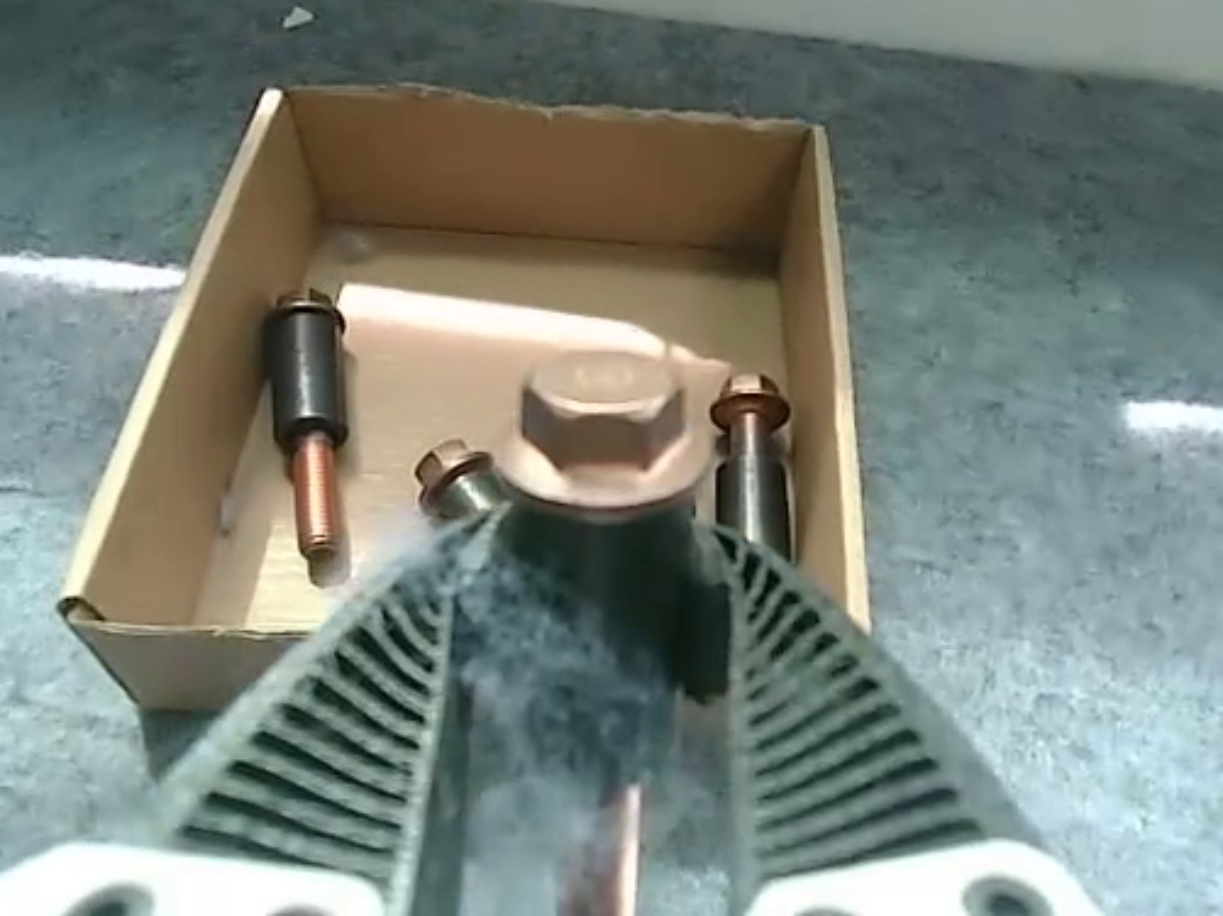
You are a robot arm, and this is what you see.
Input: How much jaw opening does the dark grey cylindrical metal sleeve near (x=303, y=330) require?
Output: approximately 0.018 m
Input: Which of the dark grey cylindrical metal sleeve near (x=303, y=330) and the cardboard box near (x=482, y=233) is at the greater distance from the camera?
Output: the cardboard box
